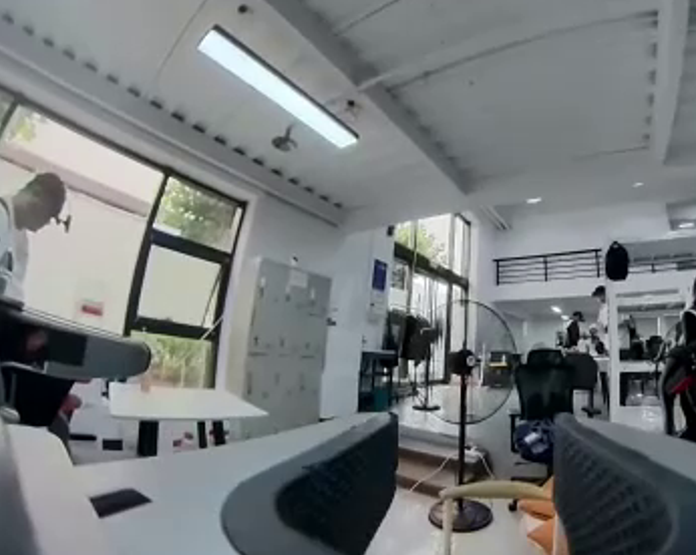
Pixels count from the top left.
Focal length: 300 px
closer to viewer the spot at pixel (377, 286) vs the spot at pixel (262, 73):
The spot at pixel (262, 73)
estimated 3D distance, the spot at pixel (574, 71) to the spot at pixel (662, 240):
1.39 m
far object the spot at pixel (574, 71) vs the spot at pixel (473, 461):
The spot at pixel (473, 461)
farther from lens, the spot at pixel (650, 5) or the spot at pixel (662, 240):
The spot at pixel (662, 240)
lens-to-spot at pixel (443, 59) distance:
1.76 m
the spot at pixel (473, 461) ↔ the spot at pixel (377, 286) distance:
3.26 m
